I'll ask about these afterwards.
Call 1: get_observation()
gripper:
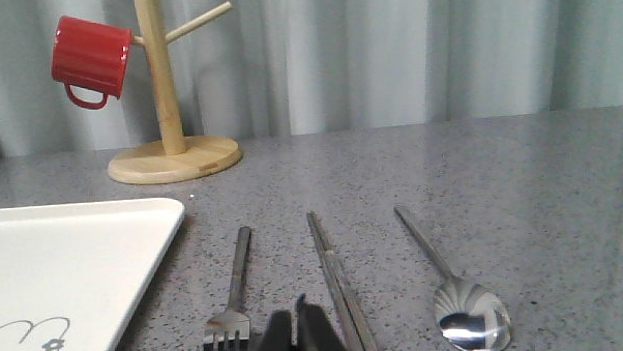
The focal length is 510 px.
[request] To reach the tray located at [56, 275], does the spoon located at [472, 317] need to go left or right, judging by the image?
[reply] Left
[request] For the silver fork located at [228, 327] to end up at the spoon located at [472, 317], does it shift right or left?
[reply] Right
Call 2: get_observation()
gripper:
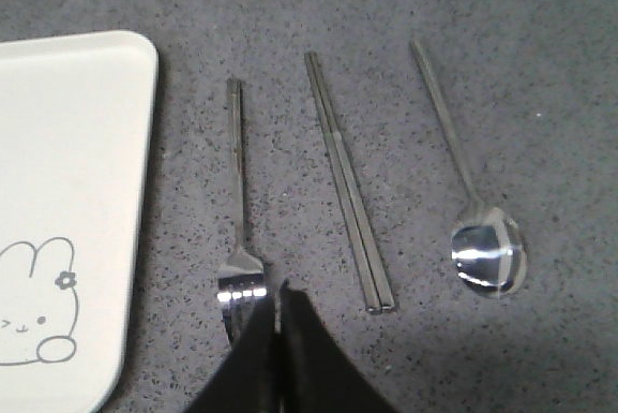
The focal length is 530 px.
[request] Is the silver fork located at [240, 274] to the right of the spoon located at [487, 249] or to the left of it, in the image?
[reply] Left
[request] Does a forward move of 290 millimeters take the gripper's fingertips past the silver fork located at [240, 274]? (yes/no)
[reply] Yes
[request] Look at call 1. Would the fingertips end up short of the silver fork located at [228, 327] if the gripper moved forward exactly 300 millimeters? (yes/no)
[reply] No
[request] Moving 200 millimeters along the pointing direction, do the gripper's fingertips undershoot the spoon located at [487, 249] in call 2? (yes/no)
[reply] No
